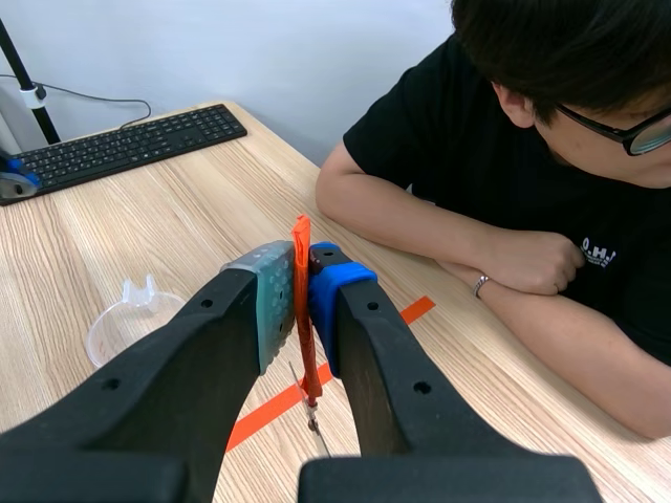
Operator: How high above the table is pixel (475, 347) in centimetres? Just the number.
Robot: 0.0
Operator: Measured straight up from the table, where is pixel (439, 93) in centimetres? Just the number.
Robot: 21.0
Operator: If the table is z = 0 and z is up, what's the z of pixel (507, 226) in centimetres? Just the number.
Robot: 7.6
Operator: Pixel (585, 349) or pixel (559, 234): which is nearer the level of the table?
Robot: pixel (585, 349)
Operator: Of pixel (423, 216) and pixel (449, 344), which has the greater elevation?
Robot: pixel (423, 216)
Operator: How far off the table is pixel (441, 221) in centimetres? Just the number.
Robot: 7.5
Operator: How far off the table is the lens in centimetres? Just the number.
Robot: 43.0
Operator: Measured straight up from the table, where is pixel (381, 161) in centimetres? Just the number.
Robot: 11.3
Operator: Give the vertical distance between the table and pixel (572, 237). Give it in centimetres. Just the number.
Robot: 10.4
